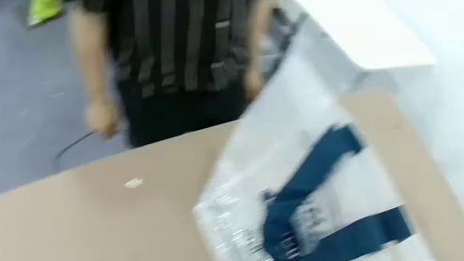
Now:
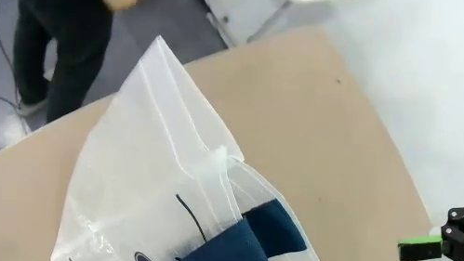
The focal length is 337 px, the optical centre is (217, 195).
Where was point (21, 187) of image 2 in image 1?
[176, 164]
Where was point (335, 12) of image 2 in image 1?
[401, 85]
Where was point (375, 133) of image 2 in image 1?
[430, 169]
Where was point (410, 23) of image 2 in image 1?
[462, 87]
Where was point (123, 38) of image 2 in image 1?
hidden
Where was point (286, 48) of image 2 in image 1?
[357, 103]
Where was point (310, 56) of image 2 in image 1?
[375, 109]
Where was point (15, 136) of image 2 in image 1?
hidden
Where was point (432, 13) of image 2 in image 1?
out of view
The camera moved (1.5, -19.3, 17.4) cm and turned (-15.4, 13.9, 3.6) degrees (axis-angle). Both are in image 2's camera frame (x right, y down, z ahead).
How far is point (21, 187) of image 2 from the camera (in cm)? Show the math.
In image 1: (176, 164)
Lens distortion: too large to triangulate
Estimated depth ≈ 36.6 cm
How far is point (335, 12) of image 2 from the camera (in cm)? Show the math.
In image 1: (401, 85)
Lens distortion: too large to triangulate
Estimated depth ≈ 118.5 cm
